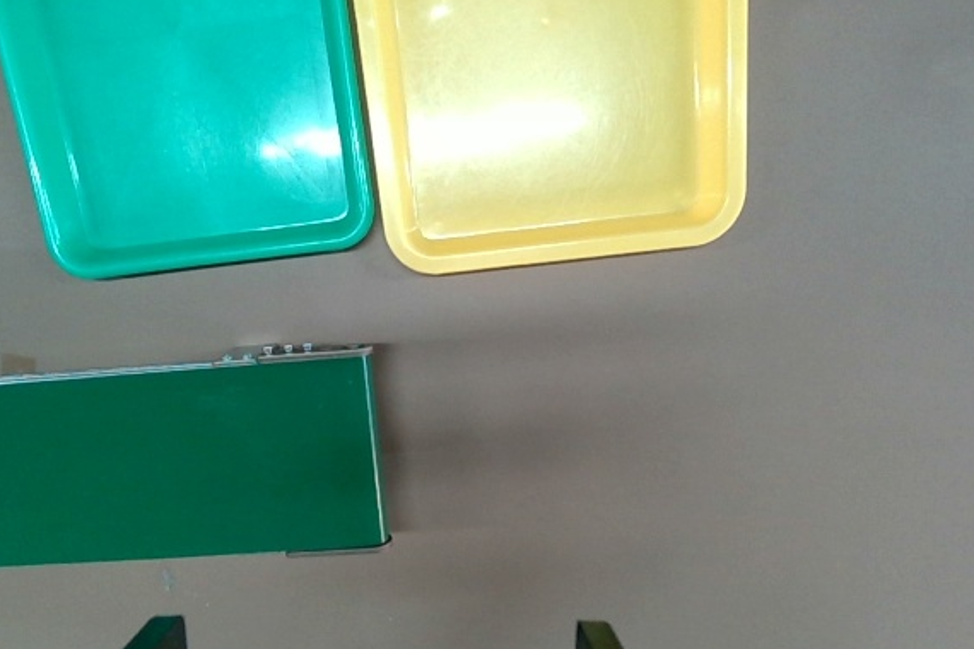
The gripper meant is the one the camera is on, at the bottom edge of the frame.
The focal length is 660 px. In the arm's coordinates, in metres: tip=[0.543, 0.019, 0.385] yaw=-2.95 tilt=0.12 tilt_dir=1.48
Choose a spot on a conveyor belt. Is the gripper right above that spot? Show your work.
Conveyor belt: pixel (127, 465)
Going straight down, the gripper lands at: (429, 360)
Error right in the picture ≈ -0.228 m
Error up in the picture ≈ -0.067 m
Picture right, in the arm's axes = (cos(yaw), sin(yaw)) = (cos(-2.95), sin(-2.95)) = (-0.982, -0.190)
Picture up, in the arm's axes = (-sin(yaw), cos(yaw)) = (0.190, -0.982)
Move = error right × picture right + error up × picture up = -0.228 × (-0.982, -0.190) + (-0.067) × (0.190, -0.982) = (0.211, 0.109) m
Target = tip + move = (0.543, 0.019) + (0.211, 0.109) = (0.754, 0.128) m
Distance to move = √(0.211² + 0.109²) = 0.237 m
Lined up (within 0.02 m)? 0.237 ≥ 0.02, so no
